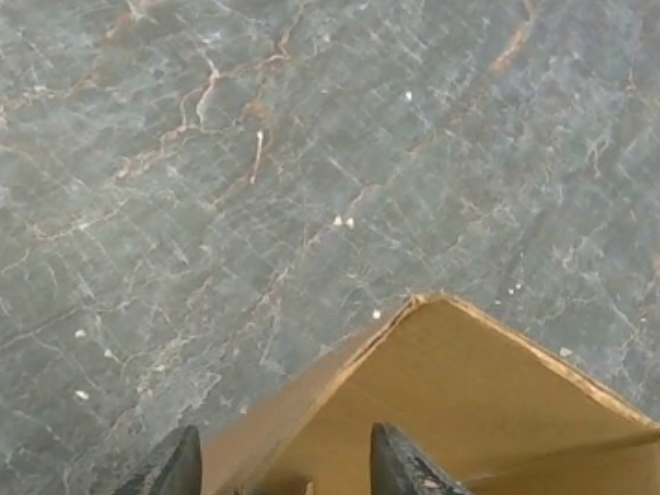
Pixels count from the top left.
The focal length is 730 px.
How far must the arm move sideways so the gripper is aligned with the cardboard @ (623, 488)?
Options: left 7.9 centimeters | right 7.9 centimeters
right 7.9 centimeters

